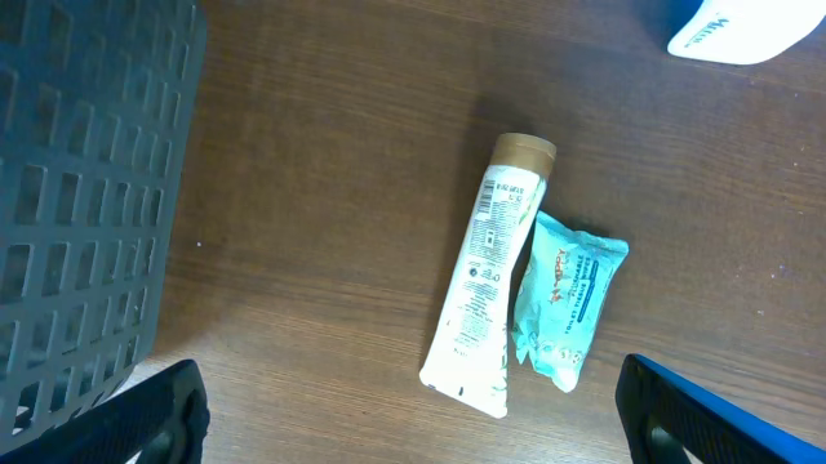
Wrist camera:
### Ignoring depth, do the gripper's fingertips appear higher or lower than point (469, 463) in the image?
higher

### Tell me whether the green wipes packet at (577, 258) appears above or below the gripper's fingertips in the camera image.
above

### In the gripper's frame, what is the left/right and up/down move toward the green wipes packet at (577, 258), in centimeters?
right by 12.5 cm, then down by 8.6 cm

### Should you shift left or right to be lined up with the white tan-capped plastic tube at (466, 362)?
right

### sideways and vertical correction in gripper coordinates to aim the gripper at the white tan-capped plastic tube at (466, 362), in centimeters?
right by 4.1 cm, then down by 16.1 cm

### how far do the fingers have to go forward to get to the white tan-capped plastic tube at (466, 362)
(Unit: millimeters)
176 mm

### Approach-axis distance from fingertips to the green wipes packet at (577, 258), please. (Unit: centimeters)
20.8 cm

